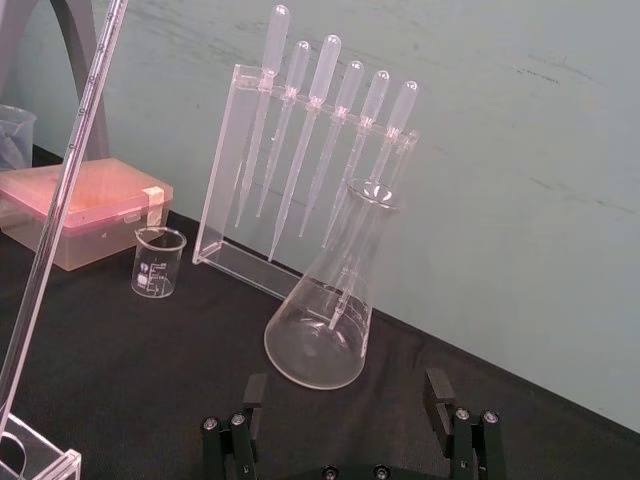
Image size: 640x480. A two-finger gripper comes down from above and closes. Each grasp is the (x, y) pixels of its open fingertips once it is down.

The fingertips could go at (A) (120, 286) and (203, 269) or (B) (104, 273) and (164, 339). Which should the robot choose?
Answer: A

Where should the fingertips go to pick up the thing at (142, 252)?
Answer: [[117, 262], [193, 271]]

